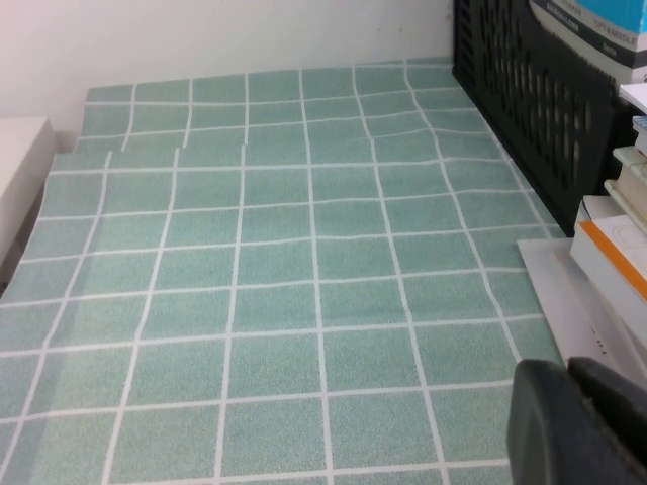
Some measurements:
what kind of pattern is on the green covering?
it has a grid of slightly wavy white lines.
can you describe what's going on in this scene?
a green surface with white lines fills most of the view, with a pale wall behind it. there's a tall dark thing with a blue and white item at the top right, and some books or papers stacked along the right side. part of a dark gripper pokes in at the bottom right.
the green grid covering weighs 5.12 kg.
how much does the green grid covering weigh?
it weighs 5.12 kg.
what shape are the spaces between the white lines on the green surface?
they're roughly square or rectangular.
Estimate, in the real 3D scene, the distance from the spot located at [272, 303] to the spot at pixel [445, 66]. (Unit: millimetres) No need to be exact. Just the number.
338
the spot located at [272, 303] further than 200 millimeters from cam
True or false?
true
